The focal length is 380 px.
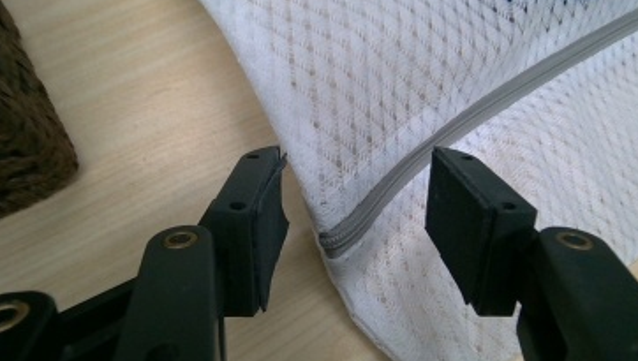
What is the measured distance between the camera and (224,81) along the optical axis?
147 mm

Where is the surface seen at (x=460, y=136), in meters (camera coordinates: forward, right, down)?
(0.144, 0.054, -0.017)

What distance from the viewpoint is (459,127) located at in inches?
5.67

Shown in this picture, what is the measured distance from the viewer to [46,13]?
144mm

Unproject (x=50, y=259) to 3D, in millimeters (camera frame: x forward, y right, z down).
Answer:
(119, -82, 24)

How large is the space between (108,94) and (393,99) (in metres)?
0.10

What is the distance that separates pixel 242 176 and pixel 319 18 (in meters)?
0.06

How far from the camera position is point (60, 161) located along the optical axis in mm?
111

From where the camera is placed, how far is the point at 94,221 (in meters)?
0.12

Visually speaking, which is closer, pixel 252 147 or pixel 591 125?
pixel 252 147

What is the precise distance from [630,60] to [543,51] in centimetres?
5.0

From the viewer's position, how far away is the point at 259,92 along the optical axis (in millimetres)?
119

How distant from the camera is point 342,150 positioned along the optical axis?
0.12 metres

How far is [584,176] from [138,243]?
0.17 m

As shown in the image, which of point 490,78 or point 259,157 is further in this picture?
point 490,78

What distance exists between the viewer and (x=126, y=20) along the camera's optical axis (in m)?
0.15

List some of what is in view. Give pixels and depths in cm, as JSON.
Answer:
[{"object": "zipper", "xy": [346, 231], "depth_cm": 12.3}]
